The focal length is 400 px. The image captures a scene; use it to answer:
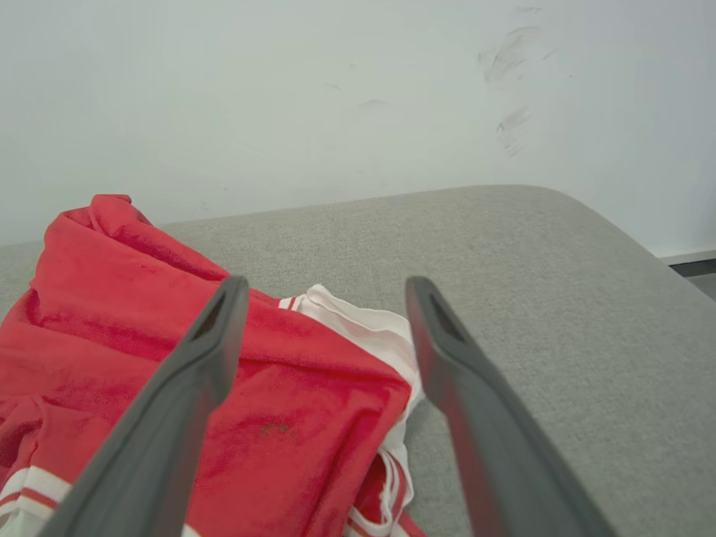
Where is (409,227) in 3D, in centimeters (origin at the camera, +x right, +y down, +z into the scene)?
(4.9, -4.1, 39.6)

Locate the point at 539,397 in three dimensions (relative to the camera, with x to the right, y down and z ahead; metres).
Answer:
(0.106, 0.075, 0.242)

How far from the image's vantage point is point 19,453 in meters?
0.176

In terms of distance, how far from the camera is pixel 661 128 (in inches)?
25.60

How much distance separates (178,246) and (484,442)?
293mm

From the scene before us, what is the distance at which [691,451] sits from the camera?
21.8 centimetres

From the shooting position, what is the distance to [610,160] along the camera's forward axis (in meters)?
0.669

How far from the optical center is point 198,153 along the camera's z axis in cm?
54.7

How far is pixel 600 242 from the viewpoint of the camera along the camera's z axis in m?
0.379

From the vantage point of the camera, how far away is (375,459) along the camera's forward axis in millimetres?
177

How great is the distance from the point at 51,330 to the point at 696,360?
0.422 m

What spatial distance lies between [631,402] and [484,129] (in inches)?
18.10

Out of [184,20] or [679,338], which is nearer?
[679,338]

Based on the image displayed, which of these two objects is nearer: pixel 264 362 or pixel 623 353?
pixel 264 362

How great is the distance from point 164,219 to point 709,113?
34.51 inches

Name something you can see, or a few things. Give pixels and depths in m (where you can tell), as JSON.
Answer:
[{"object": "garment", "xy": [145, 367]}, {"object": "pale wall", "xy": [292, 81], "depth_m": 0.517}]

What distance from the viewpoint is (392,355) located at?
0.225 m

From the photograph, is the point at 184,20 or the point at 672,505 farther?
the point at 184,20
